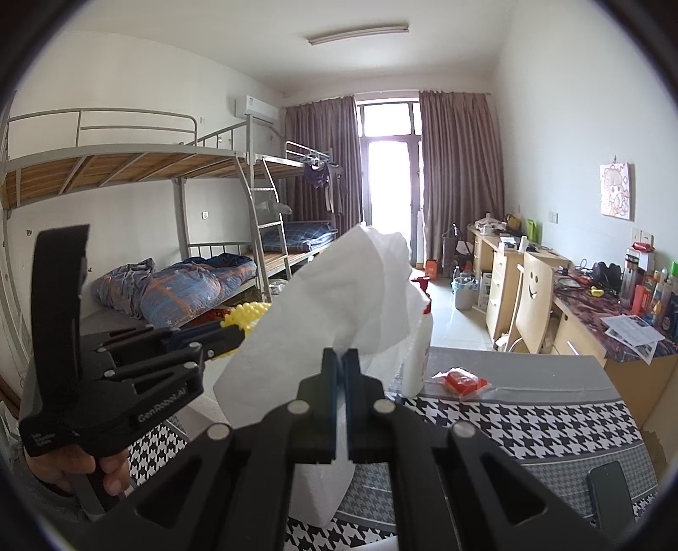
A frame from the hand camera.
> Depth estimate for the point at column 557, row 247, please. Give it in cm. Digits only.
154
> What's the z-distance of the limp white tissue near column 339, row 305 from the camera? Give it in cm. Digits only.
13
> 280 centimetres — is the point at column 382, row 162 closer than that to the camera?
No.
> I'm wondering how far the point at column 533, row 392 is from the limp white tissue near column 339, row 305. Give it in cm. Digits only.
45
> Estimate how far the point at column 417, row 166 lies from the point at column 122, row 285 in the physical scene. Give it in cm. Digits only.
382
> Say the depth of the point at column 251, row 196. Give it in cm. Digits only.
183
